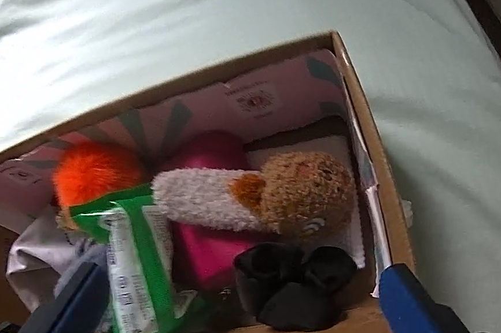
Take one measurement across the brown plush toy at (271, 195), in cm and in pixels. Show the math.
Physical span ≈ 12.0 cm
Endpoints: (154, 195), (354, 195)
Span in pixels = 354 − 154 = 200 px
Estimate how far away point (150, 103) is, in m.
0.209
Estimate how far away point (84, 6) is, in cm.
41.3
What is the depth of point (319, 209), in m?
0.198
